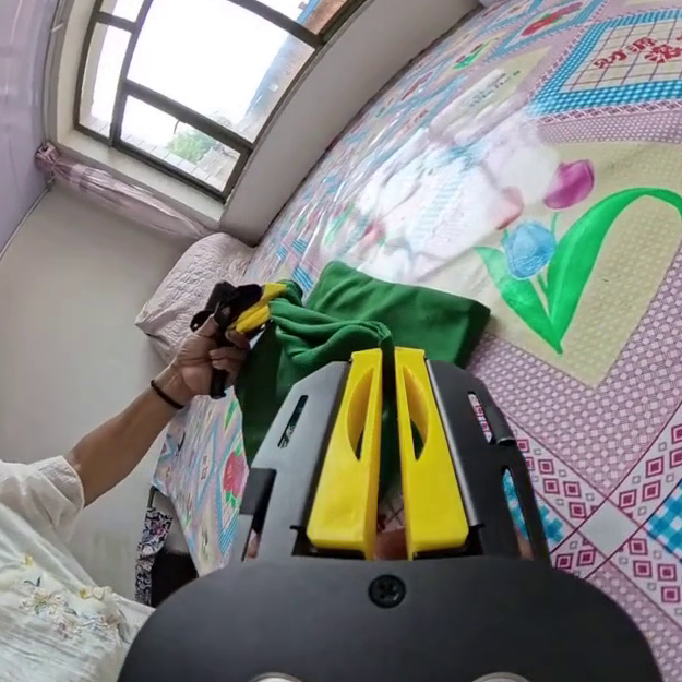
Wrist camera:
(1) Which is the closer of the two, the point at (654, 250) or the point at (183, 330)? Return JSON.
Solution: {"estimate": "point at (654, 250)"}
(2) Given 1.3 metres, is the point at (163, 254) nearer the camera than that? Return JSON.
Solution: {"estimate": false}
(3) What's the z-distance of the point at (491, 276) from the camera? I need it in m. Return JSON.
Solution: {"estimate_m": 0.253}
(4) Which is the more distant of the point at (591, 538) and the point at (522, 121)? Return JSON.
Solution: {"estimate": "point at (522, 121)"}
(5) Estimate the distance from the camera to the point at (312, 139). I need it in m. Return JSON.
Solution: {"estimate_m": 1.838}
